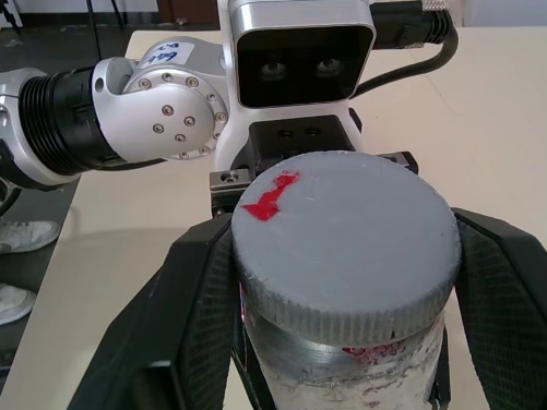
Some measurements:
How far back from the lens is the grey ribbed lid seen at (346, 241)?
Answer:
Roughly 8.6 centimeters from the viewpoint.
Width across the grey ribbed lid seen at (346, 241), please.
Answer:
About 4.4 centimeters, judging by the image.
